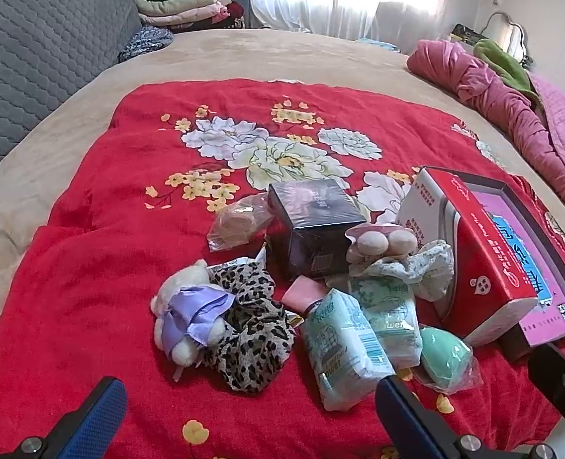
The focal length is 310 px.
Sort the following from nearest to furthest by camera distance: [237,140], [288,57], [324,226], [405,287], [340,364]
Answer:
[340,364]
[405,287]
[324,226]
[237,140]
[288,57]

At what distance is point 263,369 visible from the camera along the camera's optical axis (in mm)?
185

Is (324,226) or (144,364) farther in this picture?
(324,226)

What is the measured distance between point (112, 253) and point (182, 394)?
0.532ft

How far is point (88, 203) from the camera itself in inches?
13.04

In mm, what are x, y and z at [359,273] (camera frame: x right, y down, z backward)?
(65, 36, -250)

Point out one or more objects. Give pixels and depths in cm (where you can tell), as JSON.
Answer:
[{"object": "clear bag", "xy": [445, 356]}, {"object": "leopard scrunchie", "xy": [251, 336], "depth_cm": 19.1}, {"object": "purple bow", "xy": [187, 314], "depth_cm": 18.9}, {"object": "pink quilt", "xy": [555, 142]}, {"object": "red flowered blanket", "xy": [82, 292], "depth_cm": 24.3}, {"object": "dark box", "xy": [314, 227], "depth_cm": 26.3}]

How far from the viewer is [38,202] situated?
337 mm

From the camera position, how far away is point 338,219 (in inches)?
10.76

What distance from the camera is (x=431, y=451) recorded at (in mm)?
60

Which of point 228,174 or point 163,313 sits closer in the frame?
point 163,313

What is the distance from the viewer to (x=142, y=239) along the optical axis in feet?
0.961

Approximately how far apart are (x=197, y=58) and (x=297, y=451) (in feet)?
3.632

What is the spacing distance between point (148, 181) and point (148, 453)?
31.9 cm

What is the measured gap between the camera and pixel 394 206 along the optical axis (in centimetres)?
38.8

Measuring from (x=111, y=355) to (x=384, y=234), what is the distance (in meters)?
0.239

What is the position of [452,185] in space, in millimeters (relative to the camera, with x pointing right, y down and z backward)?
(188, -57, -301)

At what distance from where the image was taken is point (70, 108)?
607mm
